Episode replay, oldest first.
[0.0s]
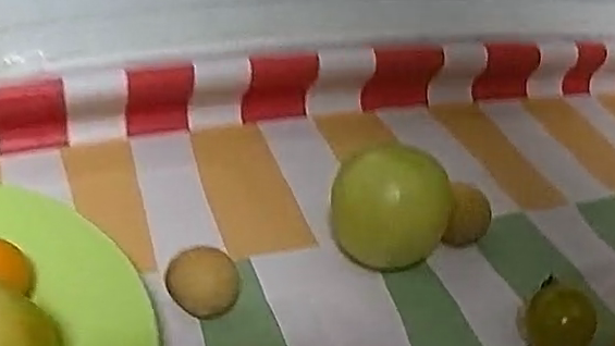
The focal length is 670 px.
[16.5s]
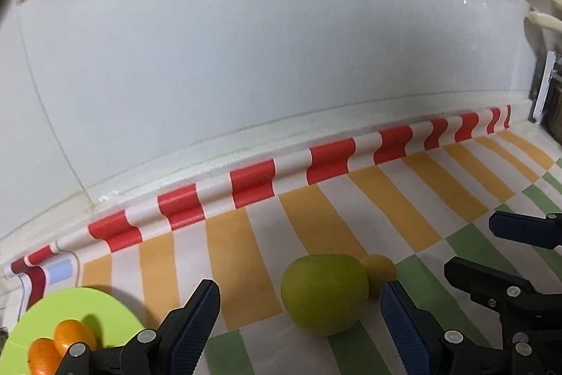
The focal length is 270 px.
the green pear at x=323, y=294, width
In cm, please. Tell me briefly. 4.6 cm
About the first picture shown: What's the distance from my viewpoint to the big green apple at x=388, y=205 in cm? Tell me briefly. Approximately 24.2 cm.
